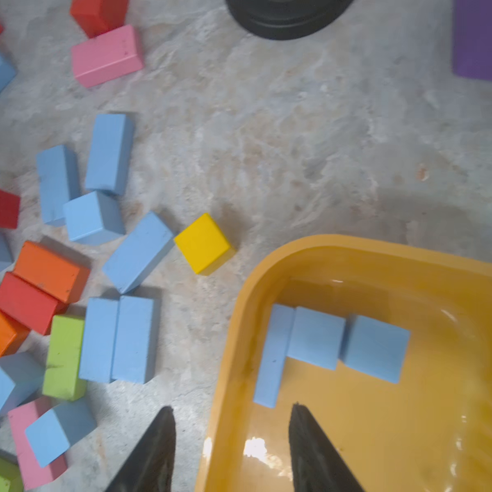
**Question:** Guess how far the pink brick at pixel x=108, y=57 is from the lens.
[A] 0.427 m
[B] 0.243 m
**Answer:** [B]

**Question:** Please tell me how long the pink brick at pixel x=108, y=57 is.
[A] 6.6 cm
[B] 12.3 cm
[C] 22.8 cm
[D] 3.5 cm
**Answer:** [A]

